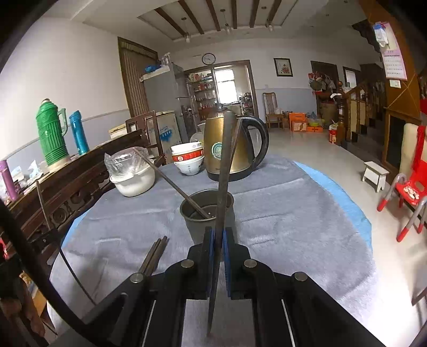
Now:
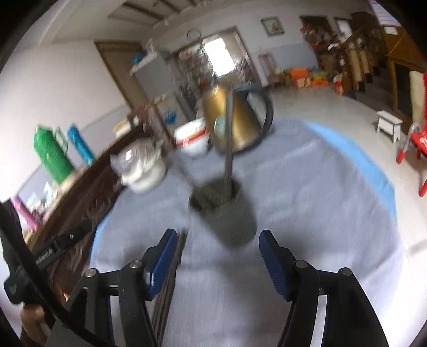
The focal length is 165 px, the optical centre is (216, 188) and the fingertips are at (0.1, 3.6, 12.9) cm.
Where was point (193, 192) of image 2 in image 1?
[185, 202]
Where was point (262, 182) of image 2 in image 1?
[248, 206]
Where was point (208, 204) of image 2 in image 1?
[198, 214]
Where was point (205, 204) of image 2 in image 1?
[195, 213]
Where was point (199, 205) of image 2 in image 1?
[189, 213]
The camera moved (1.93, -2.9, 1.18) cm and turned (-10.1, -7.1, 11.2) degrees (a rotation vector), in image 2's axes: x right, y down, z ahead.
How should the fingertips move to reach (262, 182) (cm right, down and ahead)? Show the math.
Same point in image 1: (248, 206)
Lens distortion: too large to triangulate
Estimated depth ≈ 35.4 cm
Right of the camera ≈ 10.3 cm
Down from the camera ≈ -1.4 cm
Offset = (right, down, depth) - fingertips = (10.3, -1.4, 35.4) - (0.1, 3.6, 12.9) = (10.2, -5.0, 22.5) cm
If I closed now, would that point be between the fingertips? no
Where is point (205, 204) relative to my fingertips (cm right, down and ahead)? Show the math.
Same point in image 1: (195, 213)
Lens distortion: small
With the camera's turn undone = (195, 213) rotated by (10.1, 7.1, -11.2) degrees = (218, 185)
Parallax in y = 185 - 204 = -19 px
Pixels from centre = 185 - 188 = -3 px
Depth = (focal length * move down - pixels from centre * move ahead) / parallax = (165 * (-2.9) - (-3) * 1.18) / (-19) = (-478.5 - (-3.54)) / (-19) = -474.96 / (-19) = 25.0 cm
Right of the camera = (x - centre x) * depth / focal length = (205 - 216) * 25.0 / 165 = -1.7 cm
Down from the camera = (y - centre y) * depth / focal length = (204 - 188) * 25.0 / 165 = 2.4 cm
Offset = (right, down, depth) - fingertips = (-1.7, 2.4, 25.0) - (0.1, 3.6, 12.9) = (-1.8, -1.2, 12.1) cm
If I closed now, would that point be between the fingertips? no
